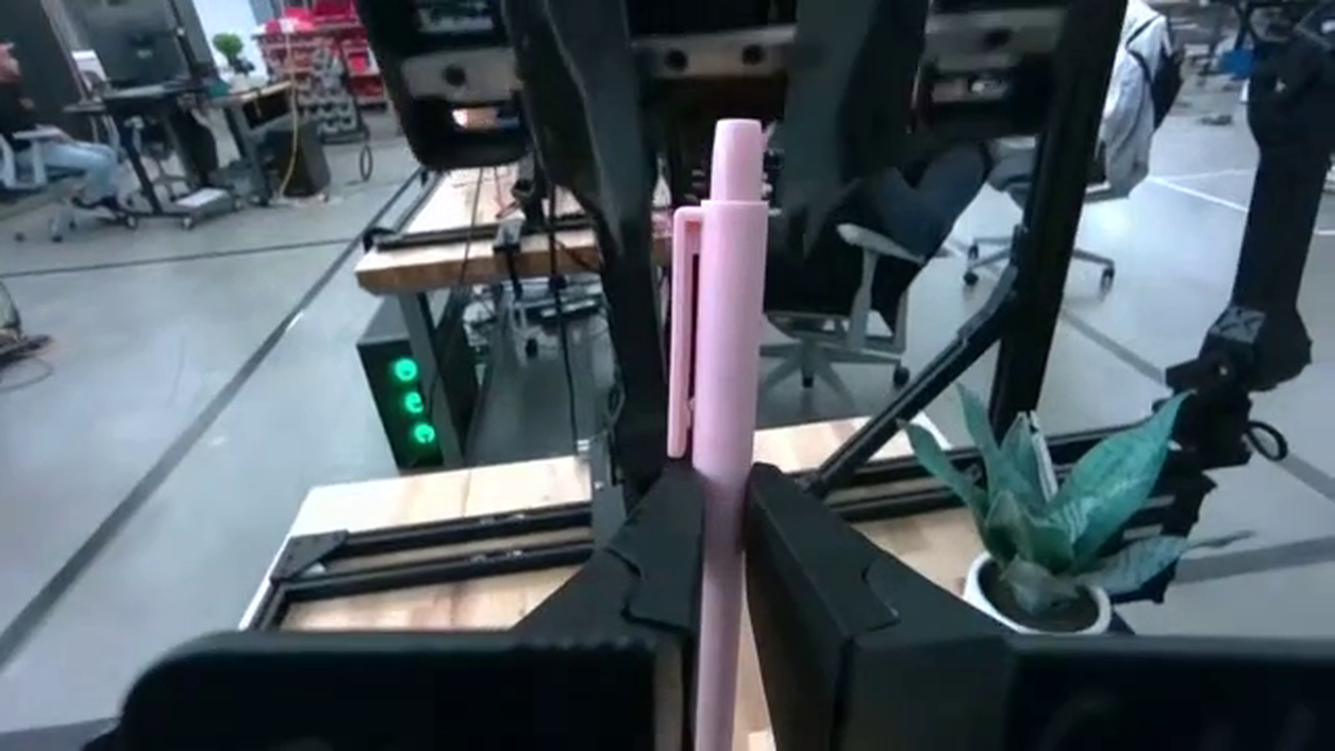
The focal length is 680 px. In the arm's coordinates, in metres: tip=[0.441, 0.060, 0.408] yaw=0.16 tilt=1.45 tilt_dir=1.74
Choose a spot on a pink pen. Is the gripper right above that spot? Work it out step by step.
Pink pen: at (724, 376)
Going straight down, the gripper lands at: (734, 499)
Error right in the image ≈ 0.000 m
Error up in the image ≈ 0.001 m
Image right, in the arm's axes = (cos(yaw), sin(yaw)) = (cos(0.16), sin(0.16)) = (0.987, 0.159)
Image up, in the arm's axes = (-sin(yaw), cos(yaw)) = (-0.159, 0.987)
Move = error right × image right + error up × image up = 0.000 × (0.987, 0.159) + 0.001 × (-0.159, 0.987) = (0.000, 0.001) m
Target = tip + move = (0.441, 0.060) + (0.000, 0.001) = (0.441, 0.061) m
Distance to move = √(0.000² + 0.001²) = 0.001 m
Lined up (within 0.02 m)? 0.001 < 0.02, so yes
